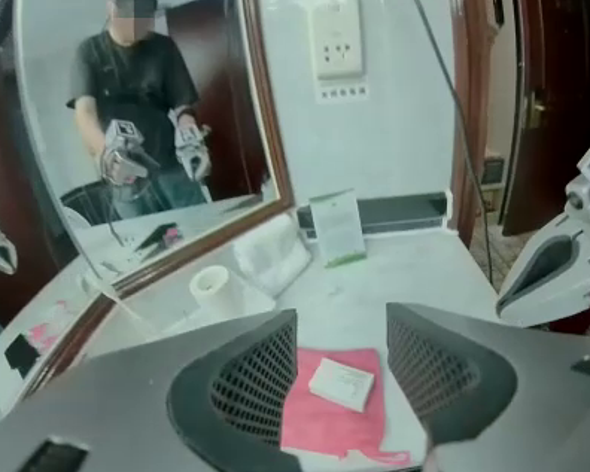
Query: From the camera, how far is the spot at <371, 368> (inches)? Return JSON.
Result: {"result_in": 10.3}
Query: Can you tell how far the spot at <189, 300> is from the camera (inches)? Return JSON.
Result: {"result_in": 15.9}
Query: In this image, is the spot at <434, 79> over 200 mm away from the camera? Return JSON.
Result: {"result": true}
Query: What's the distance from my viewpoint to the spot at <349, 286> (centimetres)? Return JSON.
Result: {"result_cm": 40.8}
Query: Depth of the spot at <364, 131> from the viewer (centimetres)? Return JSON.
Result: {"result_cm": 37.9}
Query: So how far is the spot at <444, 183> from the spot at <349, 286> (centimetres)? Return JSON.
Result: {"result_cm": 29.8}
